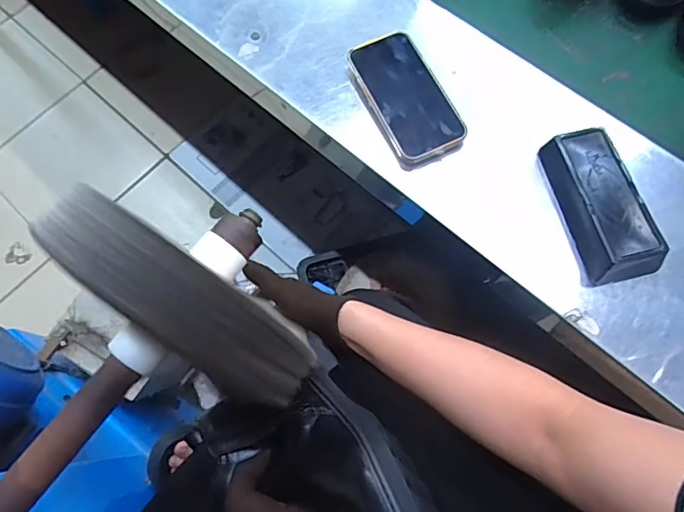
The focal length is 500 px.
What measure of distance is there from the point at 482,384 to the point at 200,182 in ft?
3.790

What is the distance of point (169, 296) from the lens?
0.320 m

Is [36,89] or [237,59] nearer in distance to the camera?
[237,59]

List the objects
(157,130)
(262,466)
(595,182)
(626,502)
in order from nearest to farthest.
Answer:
(626,502)
(262,466)
(595,182)
(157,130)

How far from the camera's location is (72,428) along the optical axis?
0.409 m

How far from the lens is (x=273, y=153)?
1.411 metres

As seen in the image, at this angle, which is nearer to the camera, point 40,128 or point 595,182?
point 595,182

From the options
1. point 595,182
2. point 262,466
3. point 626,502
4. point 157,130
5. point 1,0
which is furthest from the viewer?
point 1,0

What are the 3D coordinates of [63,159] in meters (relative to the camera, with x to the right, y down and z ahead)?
(-0.794, -0.276, 1.413)

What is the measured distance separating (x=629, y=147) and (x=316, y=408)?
429 millimetres

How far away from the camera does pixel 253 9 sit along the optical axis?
638 mm

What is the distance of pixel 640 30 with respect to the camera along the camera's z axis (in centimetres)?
61.5

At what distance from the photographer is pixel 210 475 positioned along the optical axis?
45.0 cm

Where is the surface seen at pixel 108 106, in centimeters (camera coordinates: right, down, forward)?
(-70.8, -45.3, 150.0)

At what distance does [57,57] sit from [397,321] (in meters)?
1.623

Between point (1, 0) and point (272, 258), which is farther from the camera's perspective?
point (1, 0)

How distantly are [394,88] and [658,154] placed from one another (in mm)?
288

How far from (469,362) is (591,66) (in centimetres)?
41.9

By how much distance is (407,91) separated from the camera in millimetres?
562

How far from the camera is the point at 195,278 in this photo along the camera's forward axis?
32.5cm

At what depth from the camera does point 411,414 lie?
48.6 centimetres

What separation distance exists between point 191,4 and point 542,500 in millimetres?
681

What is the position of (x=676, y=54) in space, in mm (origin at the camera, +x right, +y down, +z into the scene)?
(409, -247, 606)
